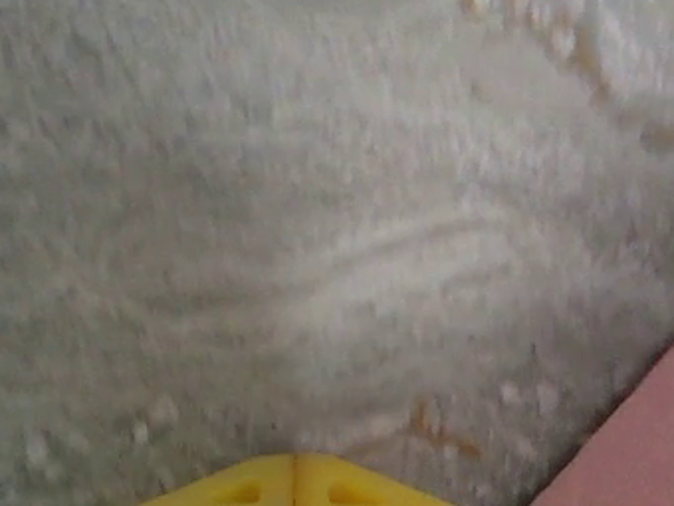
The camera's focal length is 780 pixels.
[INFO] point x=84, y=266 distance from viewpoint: 7.7 centimetres
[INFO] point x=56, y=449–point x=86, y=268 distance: 2.1 centimetres
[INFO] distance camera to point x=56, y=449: 8.2 centimetres
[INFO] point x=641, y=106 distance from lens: 9.9 centimetres
